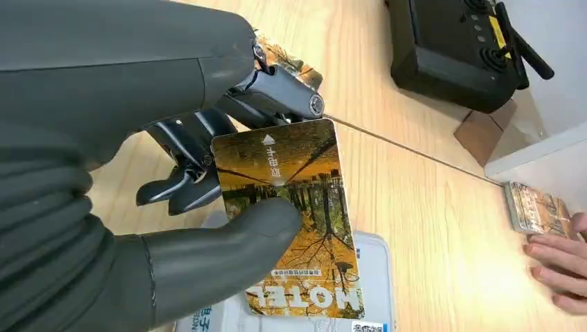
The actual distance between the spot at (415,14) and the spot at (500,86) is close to 12.1 cm.
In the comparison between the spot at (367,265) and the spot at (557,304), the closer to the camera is the spot at (367,265).
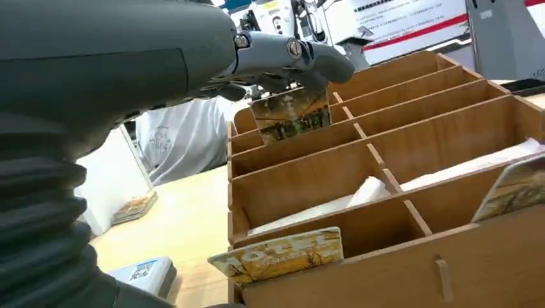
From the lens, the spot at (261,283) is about 11.9 cm away.
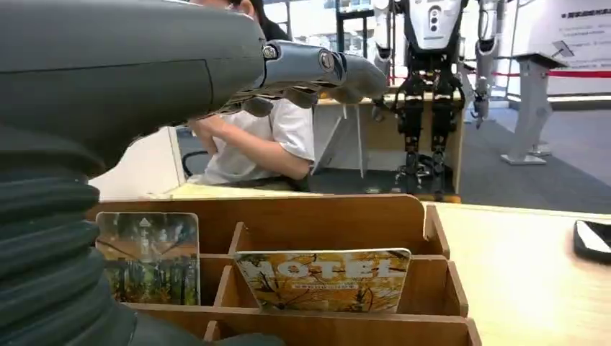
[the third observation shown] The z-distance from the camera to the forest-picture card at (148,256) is 13.7 cm.
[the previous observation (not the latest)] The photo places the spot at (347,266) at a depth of 11.4 cm.
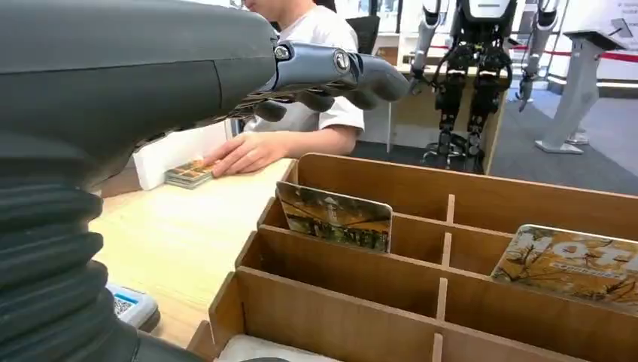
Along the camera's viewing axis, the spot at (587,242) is 10.0 cm out.
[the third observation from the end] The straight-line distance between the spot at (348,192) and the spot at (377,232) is 4.7 cm.
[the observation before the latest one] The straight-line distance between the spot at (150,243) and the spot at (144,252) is 0.5 cm.
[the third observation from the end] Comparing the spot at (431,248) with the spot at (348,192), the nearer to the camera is the spot at (431,248).
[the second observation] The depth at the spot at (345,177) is 17.6 cm.
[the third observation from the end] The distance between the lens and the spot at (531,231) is 11.0 cm.
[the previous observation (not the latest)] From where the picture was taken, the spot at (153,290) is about 13.7 cm away.
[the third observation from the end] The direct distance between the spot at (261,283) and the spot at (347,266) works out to 3.7 cm.
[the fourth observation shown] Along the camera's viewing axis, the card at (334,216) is 14.1 cm out.
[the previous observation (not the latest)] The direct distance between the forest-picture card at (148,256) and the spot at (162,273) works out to 1.0 cm.
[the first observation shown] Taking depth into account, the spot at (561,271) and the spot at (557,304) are 3.2 cm apart.
